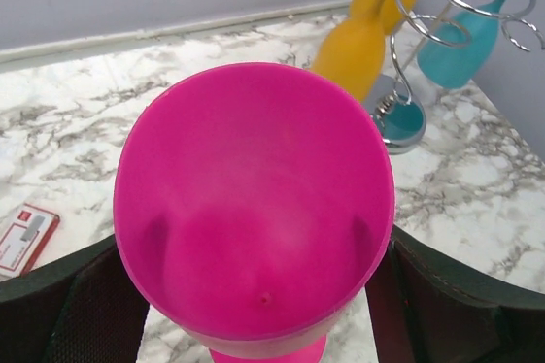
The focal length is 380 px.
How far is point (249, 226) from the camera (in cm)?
16.9
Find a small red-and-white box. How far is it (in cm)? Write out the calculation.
Position in the image: (33, 224)
Edge pixels: (5, 231), (38, 254)
Apparent size = √((38 − 5)² + (254 − 231)²) = 40 px
Physical size ≈ 3.9 cm
Distance from the camera = focal length × physical size ÷ apparent size = 380 × 3.9 ÷ 40 = 37.0 cm
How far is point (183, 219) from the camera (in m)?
0.147
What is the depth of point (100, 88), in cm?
49.6
